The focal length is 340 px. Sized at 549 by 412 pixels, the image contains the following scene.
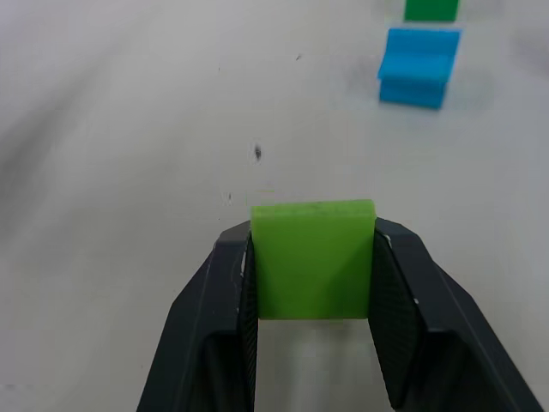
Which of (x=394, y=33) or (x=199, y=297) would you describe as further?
(x=394, y=33)

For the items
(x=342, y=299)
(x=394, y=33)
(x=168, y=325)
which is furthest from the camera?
(x=394, y=33)

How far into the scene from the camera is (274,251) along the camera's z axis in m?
0.081

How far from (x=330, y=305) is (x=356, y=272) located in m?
0.011

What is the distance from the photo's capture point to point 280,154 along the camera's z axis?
164 mm

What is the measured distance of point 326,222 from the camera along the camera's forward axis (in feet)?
0.256

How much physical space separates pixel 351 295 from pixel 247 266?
2.8cm

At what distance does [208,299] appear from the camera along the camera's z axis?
0.064 m

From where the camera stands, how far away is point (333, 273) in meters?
0.081

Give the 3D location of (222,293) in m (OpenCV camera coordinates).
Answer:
(-0.010, 0.017, 0.065)

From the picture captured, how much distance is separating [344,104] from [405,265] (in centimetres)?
13.1

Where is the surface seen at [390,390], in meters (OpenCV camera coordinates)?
(0.024, 0.039, 0.070)

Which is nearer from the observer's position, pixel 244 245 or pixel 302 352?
pixel 244 245

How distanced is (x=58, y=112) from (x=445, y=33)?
238mm

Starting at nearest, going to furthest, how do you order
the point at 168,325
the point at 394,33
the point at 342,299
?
the point at 168,325 → the point at 342,299 → the point at 394,33

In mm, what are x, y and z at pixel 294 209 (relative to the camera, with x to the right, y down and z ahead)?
(5, 1, 79)

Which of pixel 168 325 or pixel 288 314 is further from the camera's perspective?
pixel 288 314

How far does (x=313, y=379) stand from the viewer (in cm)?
9.4

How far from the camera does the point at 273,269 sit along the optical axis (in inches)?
3.22

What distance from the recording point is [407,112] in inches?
6.53

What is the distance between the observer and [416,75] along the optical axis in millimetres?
150

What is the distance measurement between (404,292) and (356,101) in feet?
0.450
